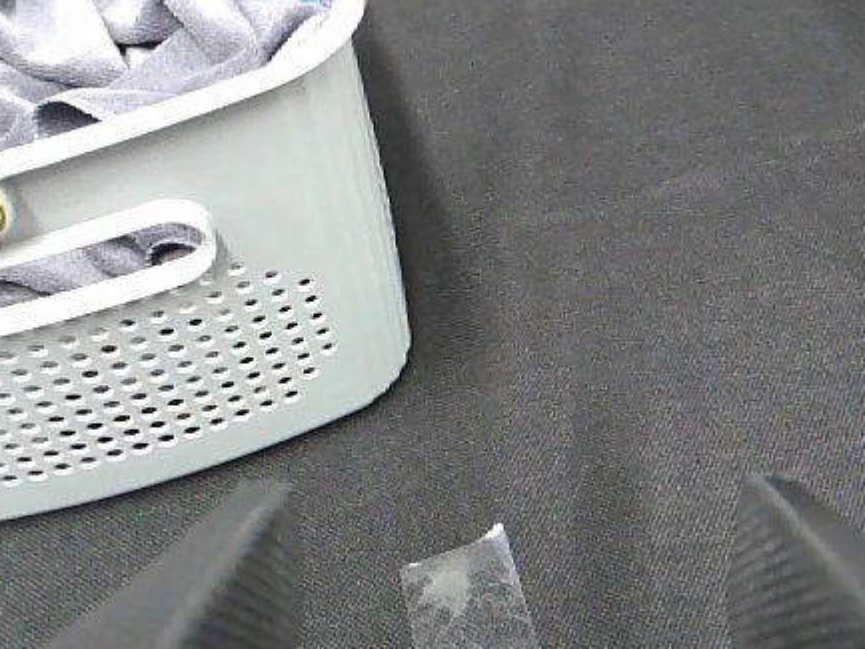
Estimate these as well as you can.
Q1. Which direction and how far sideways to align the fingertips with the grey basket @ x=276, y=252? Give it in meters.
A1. left: 0.079 m

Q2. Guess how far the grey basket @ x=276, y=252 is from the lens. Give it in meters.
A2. ~0.345 m

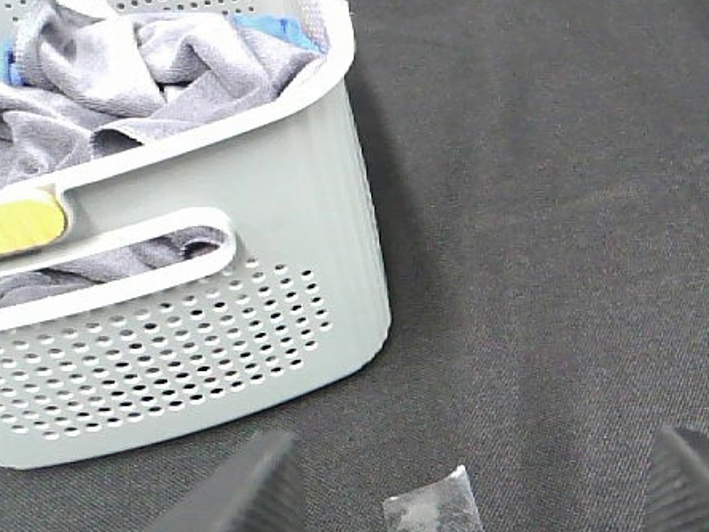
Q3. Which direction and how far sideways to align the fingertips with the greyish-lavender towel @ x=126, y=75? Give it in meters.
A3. left: 0.203 m

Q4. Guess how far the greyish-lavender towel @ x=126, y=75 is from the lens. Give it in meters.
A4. ~0.480 m

